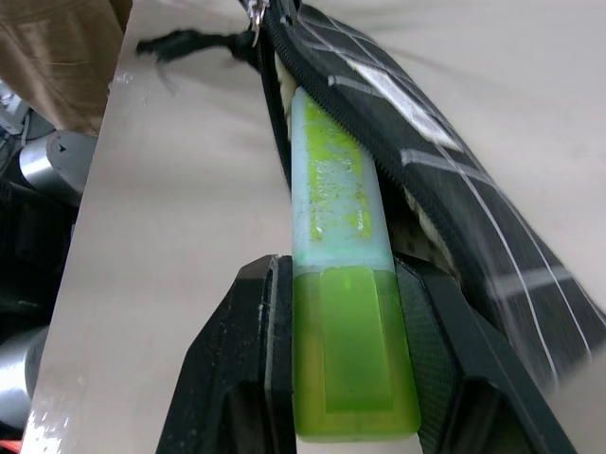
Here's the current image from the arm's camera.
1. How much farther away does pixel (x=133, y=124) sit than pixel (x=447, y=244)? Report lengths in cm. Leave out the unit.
14.6
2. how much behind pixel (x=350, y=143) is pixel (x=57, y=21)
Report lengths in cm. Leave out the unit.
37.1
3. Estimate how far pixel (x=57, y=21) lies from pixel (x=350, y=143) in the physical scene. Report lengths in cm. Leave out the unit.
55.7
